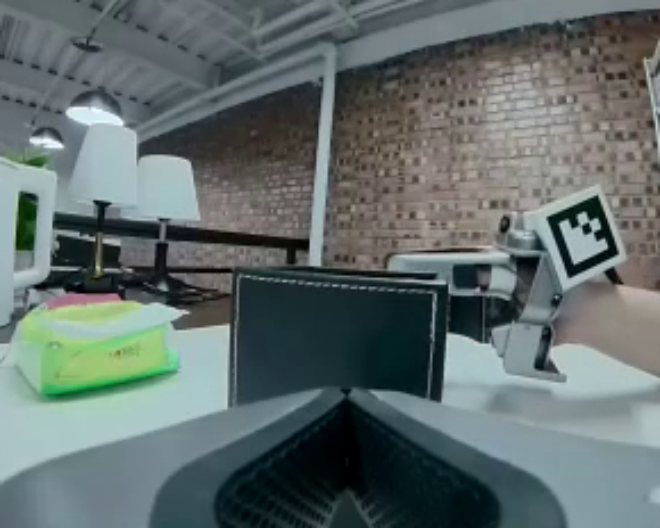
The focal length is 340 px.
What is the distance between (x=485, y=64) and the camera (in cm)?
184.0

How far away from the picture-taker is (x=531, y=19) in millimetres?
1641

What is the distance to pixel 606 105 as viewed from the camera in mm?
1435

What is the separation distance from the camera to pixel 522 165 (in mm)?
1715

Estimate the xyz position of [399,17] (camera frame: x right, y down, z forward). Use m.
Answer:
(0.529, -1.886, 2.197)

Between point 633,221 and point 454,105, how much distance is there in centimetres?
126.9

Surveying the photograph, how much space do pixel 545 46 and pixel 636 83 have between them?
22.84 inches

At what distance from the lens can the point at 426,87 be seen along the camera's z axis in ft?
6.888

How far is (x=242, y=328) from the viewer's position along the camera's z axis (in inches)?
8.78

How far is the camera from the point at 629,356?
0.232 metres

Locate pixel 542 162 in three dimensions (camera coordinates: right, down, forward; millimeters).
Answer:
(1167, -533, 1634)

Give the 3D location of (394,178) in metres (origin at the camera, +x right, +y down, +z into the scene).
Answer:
(0.435, -0.569, 2.219)

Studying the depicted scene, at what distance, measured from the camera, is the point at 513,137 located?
1.751 meters

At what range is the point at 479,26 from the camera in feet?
6.069
